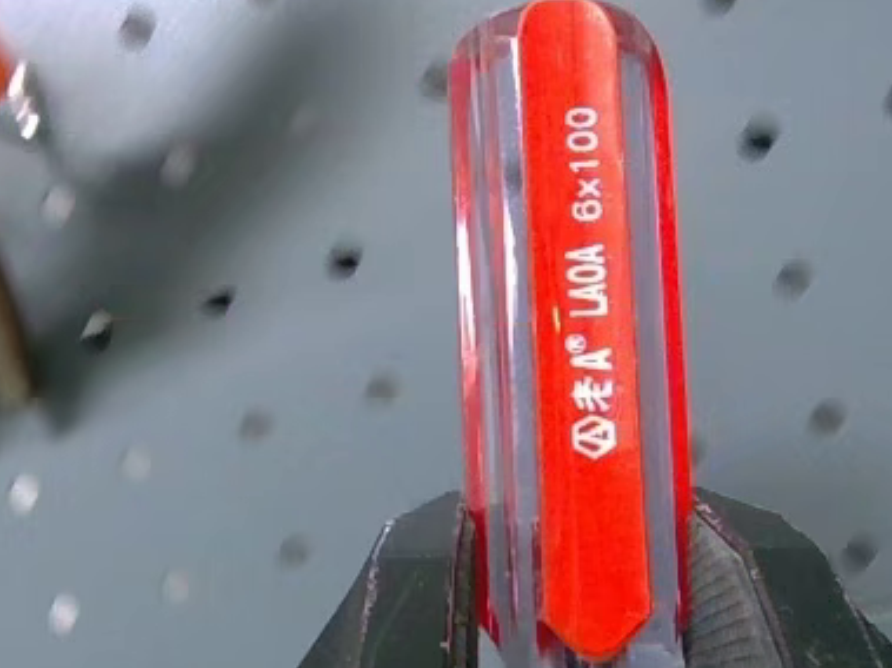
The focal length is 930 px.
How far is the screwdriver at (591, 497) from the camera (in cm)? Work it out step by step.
True size: about 2.2 cm
Edges: (469, 503), (690, 493)
Size in the image = sqrt((690 - 469)^2 + (503 - 493)^2) = 221 px
Distance from the camera = focal length * true size / size in the image = 930 * 2.2 / 221 = 9.3 cm
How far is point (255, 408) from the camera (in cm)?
18.0
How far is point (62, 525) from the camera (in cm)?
18.6
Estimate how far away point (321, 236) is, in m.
0.174
